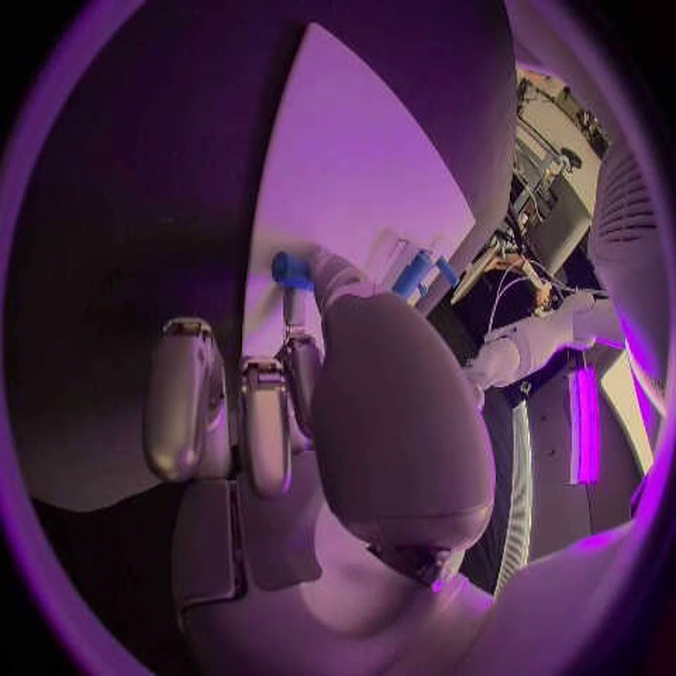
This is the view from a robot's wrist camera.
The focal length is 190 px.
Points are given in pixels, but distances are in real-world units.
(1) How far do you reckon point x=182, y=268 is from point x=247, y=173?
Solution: 4.6 cm.
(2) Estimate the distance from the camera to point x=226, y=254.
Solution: 8.2 cm.
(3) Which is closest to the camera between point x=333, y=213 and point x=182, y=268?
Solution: Point x=182, y=268.
